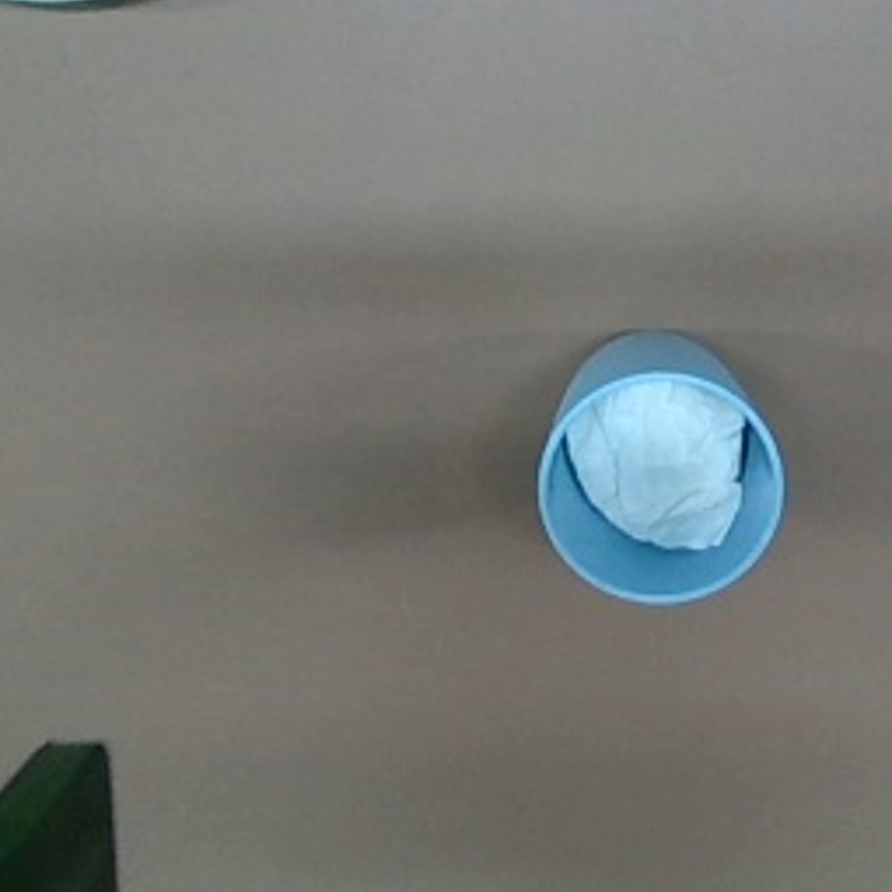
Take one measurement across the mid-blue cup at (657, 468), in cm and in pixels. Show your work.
True size ≈ 8.4 cm
Edge pixels: (540, 468), (781, 468)
Apparent size = 781 - 540 = 241 px
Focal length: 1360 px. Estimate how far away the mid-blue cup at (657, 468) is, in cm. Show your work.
Distance = focal length * true size / apparent size = 1360 * 8.4 / 241 = 47.4 cm
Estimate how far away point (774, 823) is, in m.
0.576
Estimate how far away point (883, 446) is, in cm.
54.3
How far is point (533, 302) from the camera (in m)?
0.530
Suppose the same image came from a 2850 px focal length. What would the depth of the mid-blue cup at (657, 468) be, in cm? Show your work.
Distance = focal length * true size / apparent size = 2850 * 8.4 / 241 = 99.3 cm
